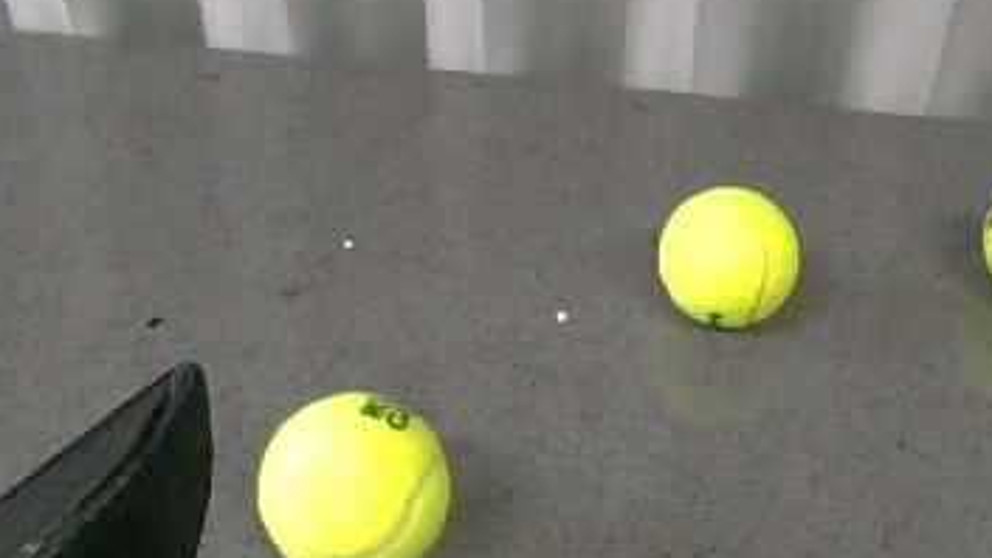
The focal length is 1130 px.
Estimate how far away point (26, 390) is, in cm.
47.6
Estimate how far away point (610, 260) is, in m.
0.581
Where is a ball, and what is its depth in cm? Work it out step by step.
Pixel: (353, 483)
Endpoints: (257, 488), (449, 488)
Span in the image = 449 - 257 = 192 px
True span ≈ 6.5 cm
Distance = focal length * true span / span in the image = 1130 * 6.5 / 192 = 38.3 cm
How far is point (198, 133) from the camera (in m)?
0.675
